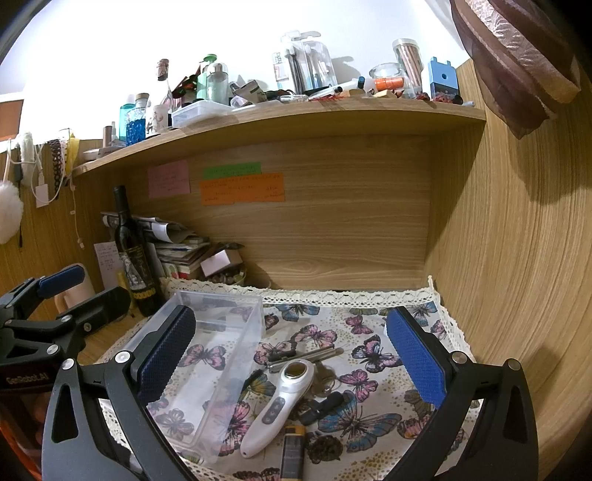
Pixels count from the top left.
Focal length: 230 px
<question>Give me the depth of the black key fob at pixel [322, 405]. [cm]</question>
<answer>22.5 cm</answer>
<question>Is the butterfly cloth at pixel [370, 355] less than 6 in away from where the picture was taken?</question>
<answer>nope</answer>
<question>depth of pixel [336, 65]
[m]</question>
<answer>0.377 m</answer>
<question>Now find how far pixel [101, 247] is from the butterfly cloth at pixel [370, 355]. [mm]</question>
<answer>617 mm</answer>
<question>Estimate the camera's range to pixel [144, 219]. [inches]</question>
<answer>16.4 in</answer>
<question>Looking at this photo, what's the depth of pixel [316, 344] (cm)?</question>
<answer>34.3 cm</answer>
